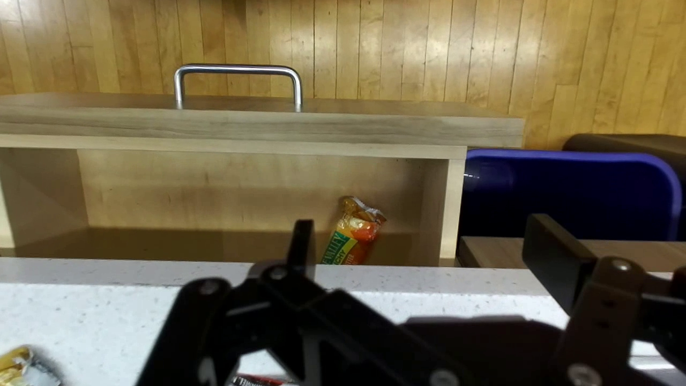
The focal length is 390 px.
From the camera, how far is the orange-and-green wrapped bar located at (354, 231)? In millimetres, please.

374 millimeters

More than 700 millimeters between the camera and the metal handle located at (239, 70)? Reply YES or NO.

NO

If I'm looking through this camera, how far away is the spot at pixel (629, 126)? In millimetres, please.

1059 millimeters

Does the blue bin located at (579, 161) sit beyond the 200 millimeters mark from the camera? Reply YES or NO.

YES

How far into the scene is the spot at pixel (576, 110), counting from the camera? In millimetres, please.

1048 millimeters

What's the range from the camera to the spot at pixel (253, 246)? In millimetres, please.

409 millimeters

Is the camera closer to the spot at pixel (380, 206) than to the spot at pixel (133, 333)? Reply YES or NO.

NO

